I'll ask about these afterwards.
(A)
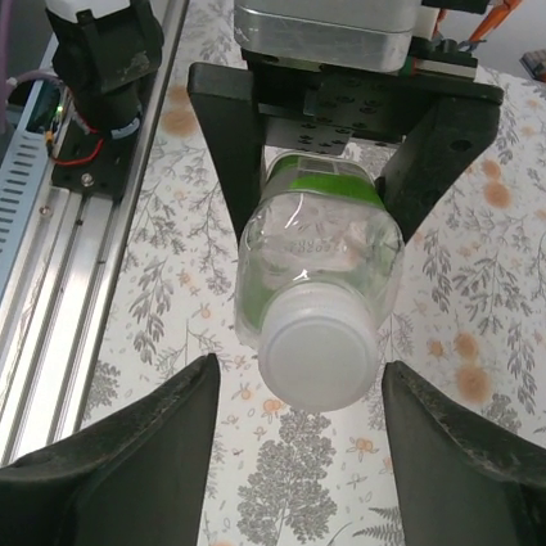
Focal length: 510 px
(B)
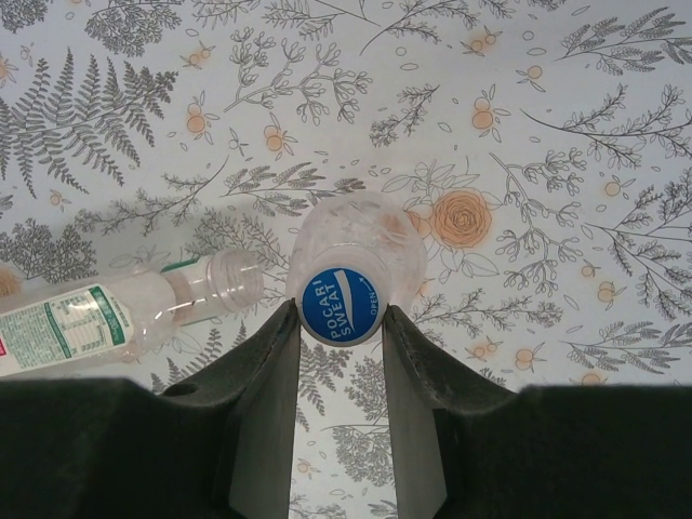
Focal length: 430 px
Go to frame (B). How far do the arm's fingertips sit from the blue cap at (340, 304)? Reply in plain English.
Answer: I'd put it at 19 mm.
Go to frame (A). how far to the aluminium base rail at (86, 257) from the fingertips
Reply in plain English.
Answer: Close to 407 mm.
